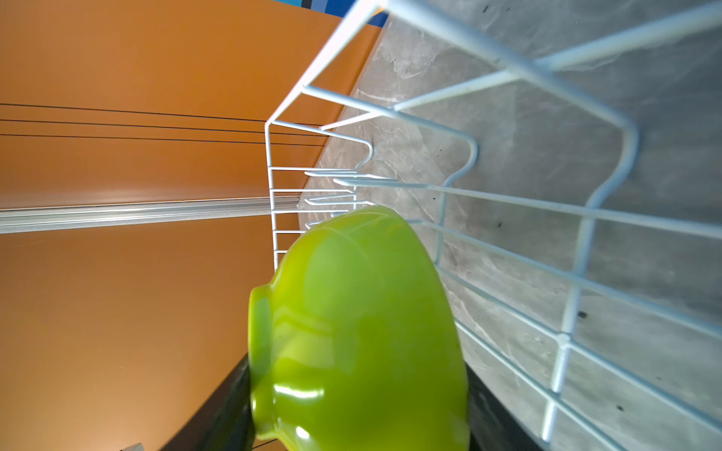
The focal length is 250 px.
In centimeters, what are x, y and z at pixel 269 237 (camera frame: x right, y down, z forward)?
(-26.4, 5.6, 80.7)

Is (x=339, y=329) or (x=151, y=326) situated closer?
(x=339, y=329)

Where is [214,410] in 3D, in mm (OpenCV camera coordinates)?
(-36, 47, 66)

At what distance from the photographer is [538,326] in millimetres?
137

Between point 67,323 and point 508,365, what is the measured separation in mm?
910

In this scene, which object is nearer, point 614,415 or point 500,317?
point 614,415

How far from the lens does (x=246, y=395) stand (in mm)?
78

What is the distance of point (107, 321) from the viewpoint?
63.1cm

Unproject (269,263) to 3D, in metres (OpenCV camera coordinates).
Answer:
(-0.257, 0.130, 0.791)

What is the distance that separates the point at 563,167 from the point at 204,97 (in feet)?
1.391

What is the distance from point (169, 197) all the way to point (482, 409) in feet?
2.659

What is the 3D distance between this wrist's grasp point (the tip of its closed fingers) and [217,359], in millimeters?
767

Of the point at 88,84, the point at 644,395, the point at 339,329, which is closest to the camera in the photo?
the point at 339,329

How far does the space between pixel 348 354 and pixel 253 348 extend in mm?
32

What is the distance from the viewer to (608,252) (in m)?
0.108

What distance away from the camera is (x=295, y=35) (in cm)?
29.8

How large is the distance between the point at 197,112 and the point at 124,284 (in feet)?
1.766

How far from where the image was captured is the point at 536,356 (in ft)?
0.458

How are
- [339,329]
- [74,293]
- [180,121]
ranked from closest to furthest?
[339,329] < [180,121] < [74,293]

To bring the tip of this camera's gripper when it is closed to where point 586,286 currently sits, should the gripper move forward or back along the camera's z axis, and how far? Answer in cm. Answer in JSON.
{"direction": "forward", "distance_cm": 2.2}

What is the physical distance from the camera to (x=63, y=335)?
598 mm

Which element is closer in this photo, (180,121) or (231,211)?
(180,121)

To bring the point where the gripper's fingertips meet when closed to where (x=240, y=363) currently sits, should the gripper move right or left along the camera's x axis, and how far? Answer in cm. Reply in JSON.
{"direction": "left", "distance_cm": 3.7}

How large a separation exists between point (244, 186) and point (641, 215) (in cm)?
72.7

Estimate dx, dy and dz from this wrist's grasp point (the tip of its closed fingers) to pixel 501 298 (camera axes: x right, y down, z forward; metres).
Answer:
(0.094, -0.004, 0.063)

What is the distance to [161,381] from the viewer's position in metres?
0.643

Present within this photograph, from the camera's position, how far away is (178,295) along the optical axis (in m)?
0.693
